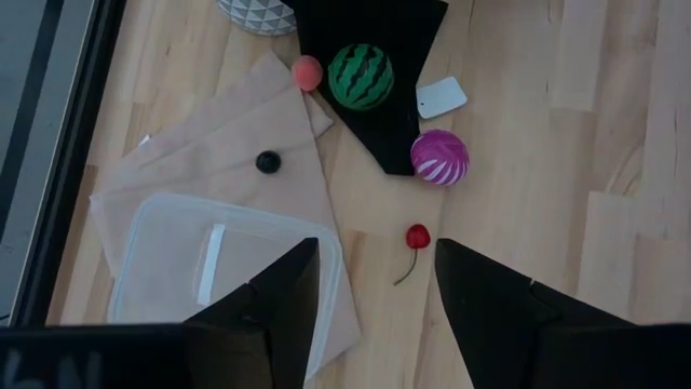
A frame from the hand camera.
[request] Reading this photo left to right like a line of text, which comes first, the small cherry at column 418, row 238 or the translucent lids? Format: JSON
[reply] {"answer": "the translucent lids"}
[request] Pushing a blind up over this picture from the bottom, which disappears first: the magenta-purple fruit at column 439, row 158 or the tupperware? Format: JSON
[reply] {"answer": "the tupperware"}
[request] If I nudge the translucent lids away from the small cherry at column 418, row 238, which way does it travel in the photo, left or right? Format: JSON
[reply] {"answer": "left"}
